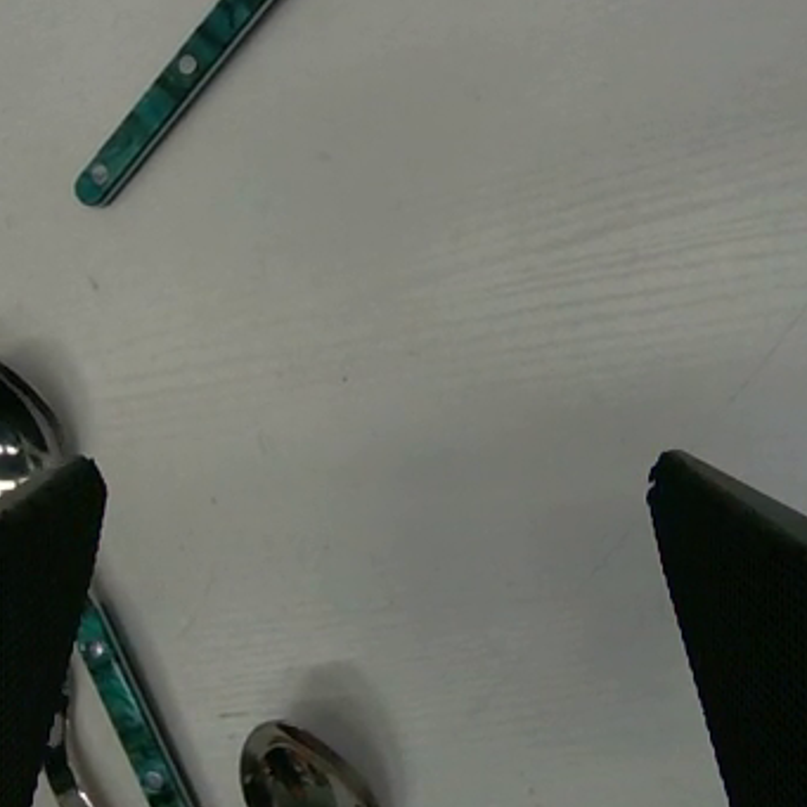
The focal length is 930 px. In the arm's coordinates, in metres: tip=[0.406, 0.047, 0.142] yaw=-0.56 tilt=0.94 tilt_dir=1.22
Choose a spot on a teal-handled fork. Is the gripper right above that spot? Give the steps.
Teal-handled fork: at (230, 22)
Going straight down, the gripper lands at: (505, 416)
Gap right in the image ≈ -0.083 m
Gap up in the image ≈ 0.121 m
Image right, in the arm's axes = (cos(yaw), sin(yaw)) = (cos(-0.56), sin(-0.56)) = (0.847, -0.531)
Image up, in the arm's axes = (-sin(yaw), cos(yaw)) = (0.531, 0.847)
Move = gap right * image right + gap up * image up = -0.083 * (0.847, -0.531) + 0.121 * (0.531, 0.847) = (-0.006, 0.147) m
Goal = tip + move = (0.406, 0.047) + (-0.006, 0.147) = (0.400, 0.194) m
Length of the move = sqrt((-0.006)^2 + 0.147^2) = 0.147 m
Lined up (within 0.02 m)? 0.147 >= 0.02, so no
